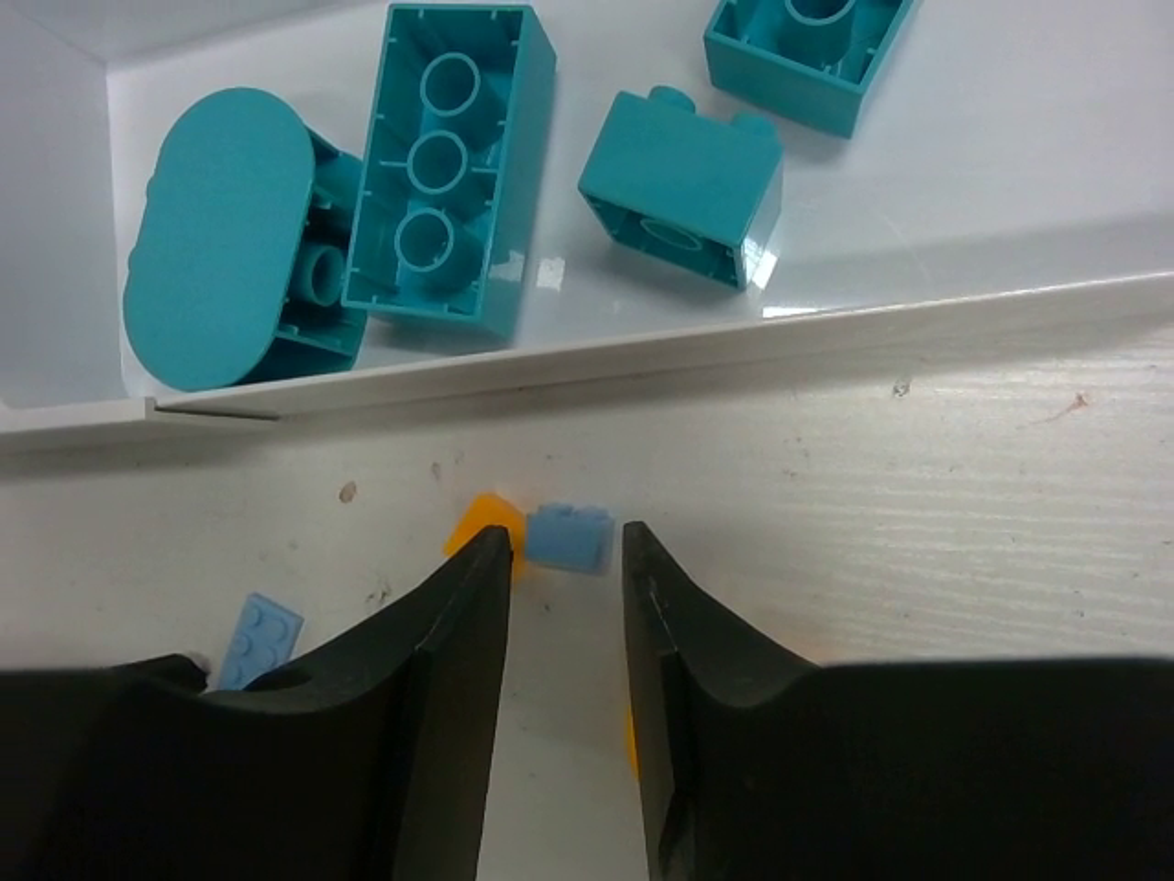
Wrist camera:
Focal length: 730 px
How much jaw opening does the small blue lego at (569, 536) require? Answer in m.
0.018 m
